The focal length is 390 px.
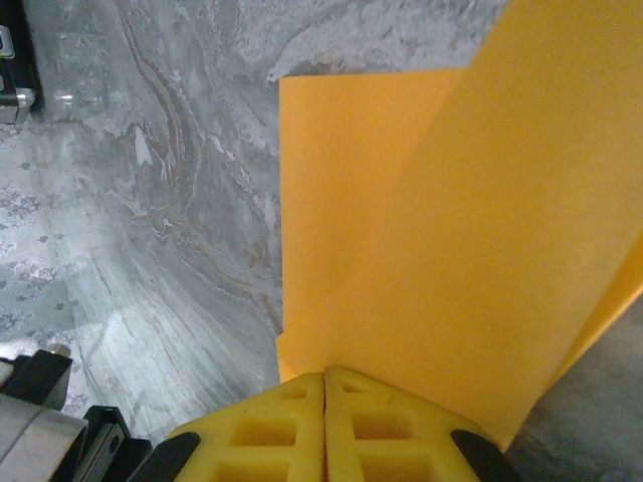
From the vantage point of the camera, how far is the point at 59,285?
2.085 feet

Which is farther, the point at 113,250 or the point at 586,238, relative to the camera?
the point at 113,250

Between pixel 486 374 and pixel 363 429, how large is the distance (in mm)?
25

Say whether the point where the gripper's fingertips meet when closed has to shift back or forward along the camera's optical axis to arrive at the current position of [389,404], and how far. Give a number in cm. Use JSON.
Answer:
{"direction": "back", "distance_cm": 2.0}

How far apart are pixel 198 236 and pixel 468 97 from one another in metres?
0.115

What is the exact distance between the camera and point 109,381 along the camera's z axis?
45.2cm

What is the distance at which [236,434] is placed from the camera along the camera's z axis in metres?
0.067

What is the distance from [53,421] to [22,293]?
2.195 feet

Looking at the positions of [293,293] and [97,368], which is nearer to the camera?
[293,293]

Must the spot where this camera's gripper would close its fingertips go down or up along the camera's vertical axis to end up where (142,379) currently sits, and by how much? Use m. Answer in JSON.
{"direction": "down", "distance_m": 0.068}

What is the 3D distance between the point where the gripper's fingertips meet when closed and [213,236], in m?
0.068

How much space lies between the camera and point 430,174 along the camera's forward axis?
0.063 meters

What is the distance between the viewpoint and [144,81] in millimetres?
157

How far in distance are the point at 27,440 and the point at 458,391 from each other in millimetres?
83

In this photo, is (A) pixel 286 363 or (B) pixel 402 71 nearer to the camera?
(B) pixel 402 71

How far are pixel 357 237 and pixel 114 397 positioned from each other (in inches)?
19.05

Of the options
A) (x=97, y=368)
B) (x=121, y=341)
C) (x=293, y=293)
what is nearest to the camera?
(x=293, y=293)

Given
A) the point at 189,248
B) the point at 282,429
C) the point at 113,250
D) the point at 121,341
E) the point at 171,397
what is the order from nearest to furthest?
1. the point at 282,429
2. the point at 189,248
3. the point at 171,397
4. the point at 113,250
5. the point at 121,341

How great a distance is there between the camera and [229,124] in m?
0.111

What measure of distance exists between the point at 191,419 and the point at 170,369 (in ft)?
0.100

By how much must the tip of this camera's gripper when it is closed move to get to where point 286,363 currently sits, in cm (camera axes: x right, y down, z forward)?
(-1.1, -0.1, 1.7)

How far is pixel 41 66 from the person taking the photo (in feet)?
1.152

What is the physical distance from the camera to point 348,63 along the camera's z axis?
0.073m

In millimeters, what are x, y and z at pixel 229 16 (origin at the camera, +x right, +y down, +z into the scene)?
(-24, -58, 99)

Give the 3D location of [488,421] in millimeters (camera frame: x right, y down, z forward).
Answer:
(28, 30, 65)

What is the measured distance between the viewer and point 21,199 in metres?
0.595

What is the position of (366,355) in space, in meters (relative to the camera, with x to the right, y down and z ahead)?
(0.009, 0.024, 0.083)
